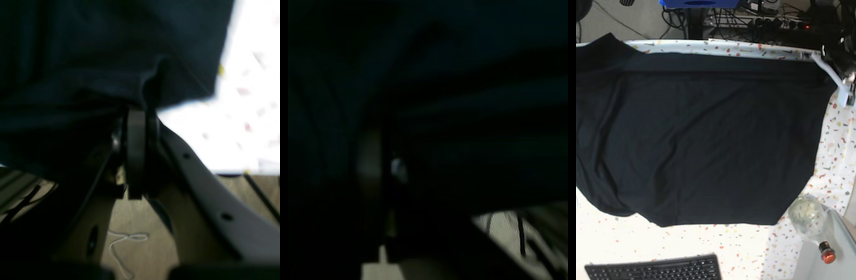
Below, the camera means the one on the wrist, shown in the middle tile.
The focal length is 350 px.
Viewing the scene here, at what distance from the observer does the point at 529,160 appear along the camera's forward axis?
0.17 meters

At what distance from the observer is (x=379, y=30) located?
0.14m

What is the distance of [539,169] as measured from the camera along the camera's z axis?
16.7 cm

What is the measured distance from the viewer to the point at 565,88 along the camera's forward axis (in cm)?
16.9

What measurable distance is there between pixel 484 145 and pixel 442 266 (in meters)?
0.10

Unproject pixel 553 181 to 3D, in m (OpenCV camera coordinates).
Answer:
(0.055, 0.019, 0.169)

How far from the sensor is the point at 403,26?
0.14 metres

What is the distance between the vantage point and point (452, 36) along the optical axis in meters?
0.15

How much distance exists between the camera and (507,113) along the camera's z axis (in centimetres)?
16.1

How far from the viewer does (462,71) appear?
152mm

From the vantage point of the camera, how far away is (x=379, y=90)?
13.8 cm

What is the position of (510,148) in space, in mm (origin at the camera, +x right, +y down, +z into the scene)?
(35, 4, 163)

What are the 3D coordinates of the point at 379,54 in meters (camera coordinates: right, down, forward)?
(-0.020, -0.034, 0.137)
